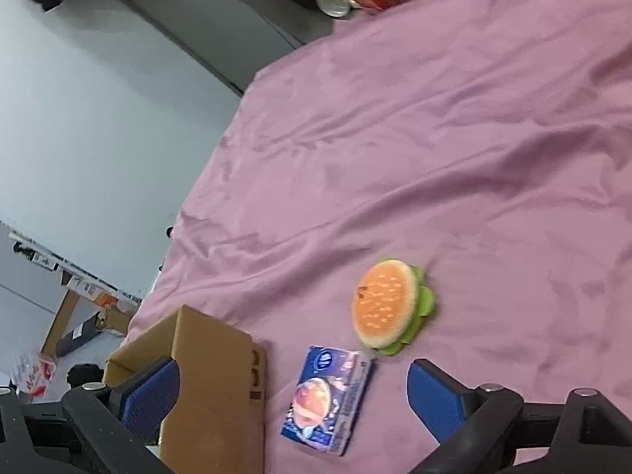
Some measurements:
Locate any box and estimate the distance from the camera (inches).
209,388, 12.6 in
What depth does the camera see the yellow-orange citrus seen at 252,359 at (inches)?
I can't see the yellow-orange citrus here.
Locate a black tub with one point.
No black tub in view, so I can't say.
